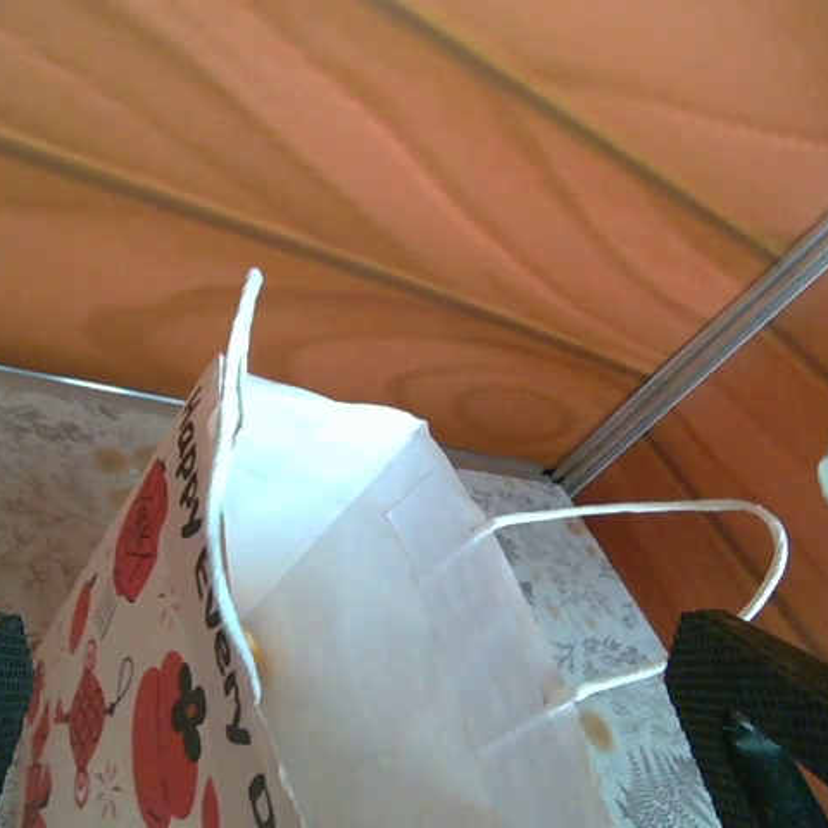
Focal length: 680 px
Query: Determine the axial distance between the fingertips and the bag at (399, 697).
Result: 144 mm.
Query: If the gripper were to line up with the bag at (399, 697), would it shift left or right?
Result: Right.
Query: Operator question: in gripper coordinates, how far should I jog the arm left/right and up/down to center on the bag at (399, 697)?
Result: 25 mm to the right, 179 mm down.
